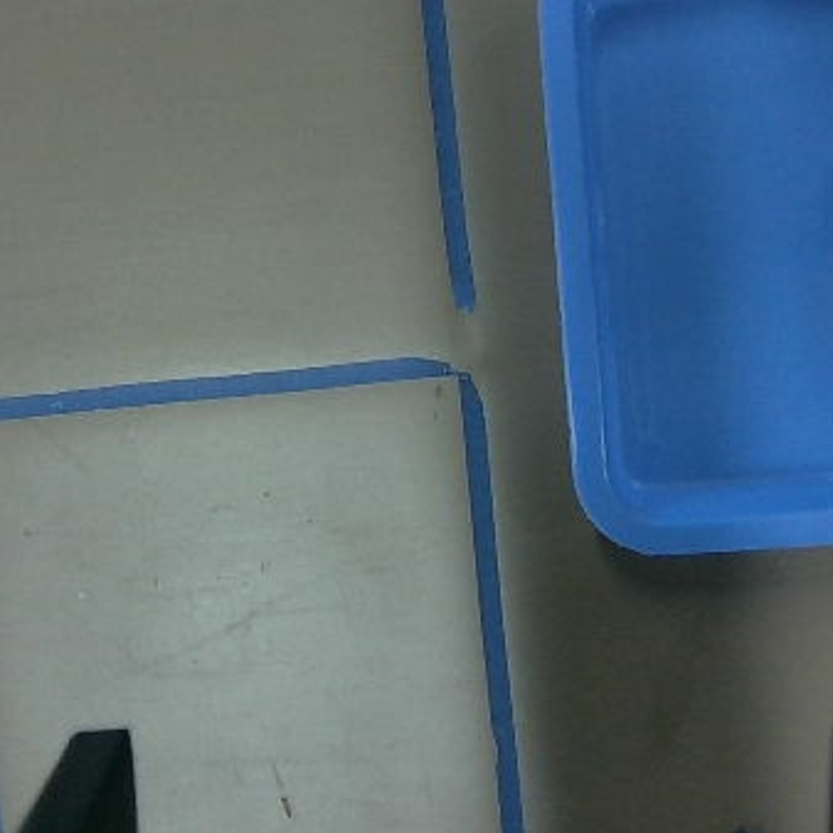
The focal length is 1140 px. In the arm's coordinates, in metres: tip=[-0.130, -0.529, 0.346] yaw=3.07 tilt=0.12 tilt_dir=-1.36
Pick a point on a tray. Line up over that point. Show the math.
Tray: pixel (807, 363)
Spot straight below the gripper: (463, 460)
Offset right in the picture ≈ 0.152 m
Offset up in the picture ≈ 0.041 m
Picture right, in the arm's axes = (cos(yaw), sin(yaw)) = (cos(3.07), sin(3.07)) = (-0.997, 0.072)
Picture up, in the arm's axes = (-sin(yaw), cos(yaw)) = (-0.072, -0.997)
Move = offset right * picture right + offset up * picture up = 0.152 * (-0.997, 0.072) + 0.041 * (-0.072, -0.997) = (-0.154, -0.030) m
New position = tip + move = (-0.130, -0.529) + (-0.154, -0.030) = (-0.284, -0.559) m
Distance to move = sqrt((-0.154)^2 + (-0.030)^2) = 0.157 m
Lined up before the move (within 0.02 m)? 0.157 >= 0.02, so no
